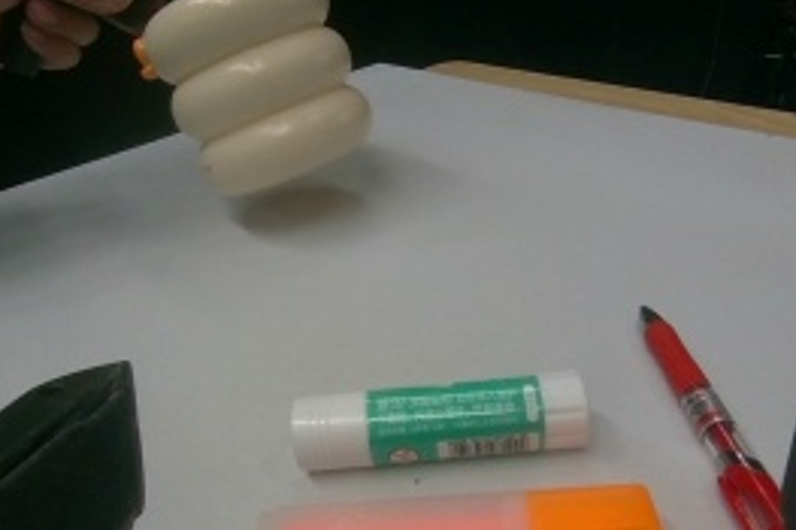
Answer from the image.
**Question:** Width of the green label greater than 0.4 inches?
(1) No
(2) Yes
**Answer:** 2

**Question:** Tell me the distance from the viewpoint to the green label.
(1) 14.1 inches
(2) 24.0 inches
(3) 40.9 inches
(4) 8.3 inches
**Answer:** 4

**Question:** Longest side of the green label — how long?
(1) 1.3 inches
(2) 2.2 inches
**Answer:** 2

